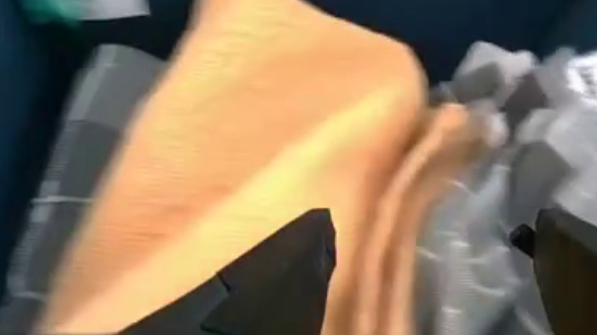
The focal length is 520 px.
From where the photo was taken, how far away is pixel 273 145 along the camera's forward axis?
0.184 metres

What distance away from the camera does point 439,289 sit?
0.153 m

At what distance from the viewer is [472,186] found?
0.571 ft

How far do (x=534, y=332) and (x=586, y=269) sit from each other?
0.072 meters

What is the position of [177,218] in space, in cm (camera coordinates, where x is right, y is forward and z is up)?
(-3.8, 17.4, -1.6)

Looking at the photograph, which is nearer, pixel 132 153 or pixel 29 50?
pixel 132 153

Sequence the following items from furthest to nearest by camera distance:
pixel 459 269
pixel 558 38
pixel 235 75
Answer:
pixel 558 38
pixel 235 75
pixel 459 269

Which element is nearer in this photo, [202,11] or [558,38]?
[202,11]

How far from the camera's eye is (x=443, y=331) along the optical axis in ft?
0.472

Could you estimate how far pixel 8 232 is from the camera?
0.210 meters

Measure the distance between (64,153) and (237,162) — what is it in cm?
7.1

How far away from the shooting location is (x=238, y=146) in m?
0.186

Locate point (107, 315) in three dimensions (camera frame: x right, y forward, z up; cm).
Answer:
(-5.0, 14.6, -3.9)

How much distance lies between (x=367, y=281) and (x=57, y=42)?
0.605ft

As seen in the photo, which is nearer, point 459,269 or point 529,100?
point 459,269

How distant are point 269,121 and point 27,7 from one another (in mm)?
124

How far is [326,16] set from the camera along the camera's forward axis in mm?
206

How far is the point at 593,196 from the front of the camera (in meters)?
0.148

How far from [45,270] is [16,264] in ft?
0.088

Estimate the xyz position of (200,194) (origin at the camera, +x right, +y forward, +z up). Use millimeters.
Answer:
(-32, 180, -9)

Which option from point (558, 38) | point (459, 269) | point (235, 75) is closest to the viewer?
point (459, 269)

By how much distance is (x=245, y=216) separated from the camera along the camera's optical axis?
0.157 metres

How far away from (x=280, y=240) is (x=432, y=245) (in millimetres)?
89
